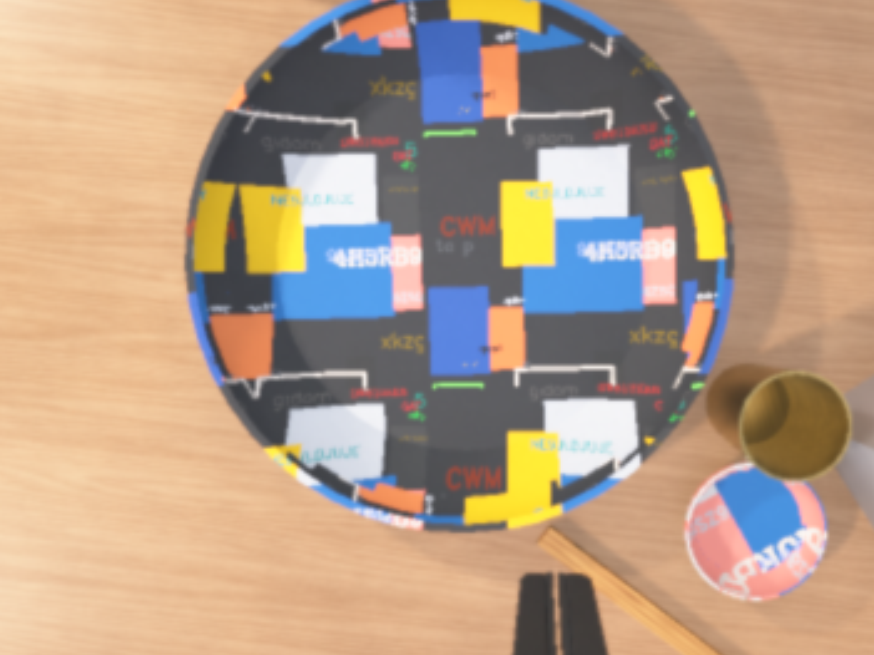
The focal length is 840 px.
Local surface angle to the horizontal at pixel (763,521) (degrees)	0°
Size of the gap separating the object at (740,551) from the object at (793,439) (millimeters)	4 millimetres
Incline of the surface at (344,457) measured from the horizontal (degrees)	43°
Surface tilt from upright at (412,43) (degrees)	48°
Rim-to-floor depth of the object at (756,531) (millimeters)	14 millimetres
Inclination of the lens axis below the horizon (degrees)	84°
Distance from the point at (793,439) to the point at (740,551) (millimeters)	60 millimetres
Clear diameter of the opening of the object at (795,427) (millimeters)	39 millimetres
